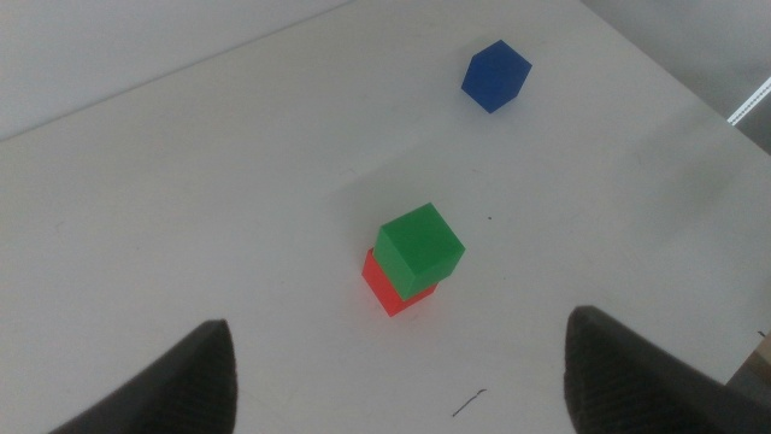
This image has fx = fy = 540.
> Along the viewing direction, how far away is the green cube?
429 mm
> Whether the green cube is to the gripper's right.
yes
